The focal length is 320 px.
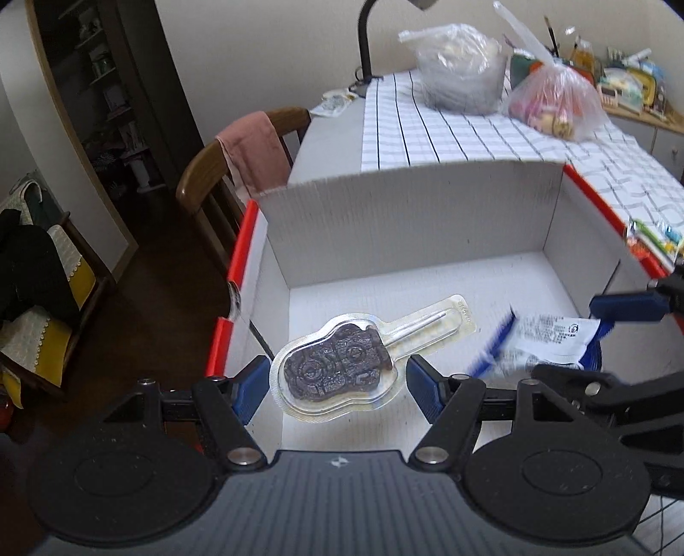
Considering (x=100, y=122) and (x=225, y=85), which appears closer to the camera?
(x=225, y=85)

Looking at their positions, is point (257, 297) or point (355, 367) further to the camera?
point (257, 297)

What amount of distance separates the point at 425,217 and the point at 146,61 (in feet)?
8.895

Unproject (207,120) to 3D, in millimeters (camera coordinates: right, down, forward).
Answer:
(-470, -591, 978)

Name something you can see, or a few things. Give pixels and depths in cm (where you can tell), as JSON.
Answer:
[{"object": "clear blister-packed brown lollipop", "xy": [342, 367]}, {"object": "wooden chair", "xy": [222, 171], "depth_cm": 64.8}, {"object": "white cardboard box", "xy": [411, 213], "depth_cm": 26.3}]

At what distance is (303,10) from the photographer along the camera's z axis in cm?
70.1

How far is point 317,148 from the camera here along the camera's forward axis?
1.800 feet

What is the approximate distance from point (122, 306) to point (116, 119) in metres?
2.067

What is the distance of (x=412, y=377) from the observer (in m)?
0.131

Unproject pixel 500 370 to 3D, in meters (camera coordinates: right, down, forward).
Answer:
(0.091, 0.048, 0.160)

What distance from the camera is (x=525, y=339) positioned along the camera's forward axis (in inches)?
6.16

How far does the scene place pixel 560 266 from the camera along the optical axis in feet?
0.855

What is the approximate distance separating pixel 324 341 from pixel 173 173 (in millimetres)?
2727

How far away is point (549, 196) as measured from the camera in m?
0.243

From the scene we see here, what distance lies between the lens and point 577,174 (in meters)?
0.205

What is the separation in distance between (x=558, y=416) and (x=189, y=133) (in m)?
3.032

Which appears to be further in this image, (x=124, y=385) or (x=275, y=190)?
(x=124, y=385)

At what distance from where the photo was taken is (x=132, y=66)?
1.592 meters
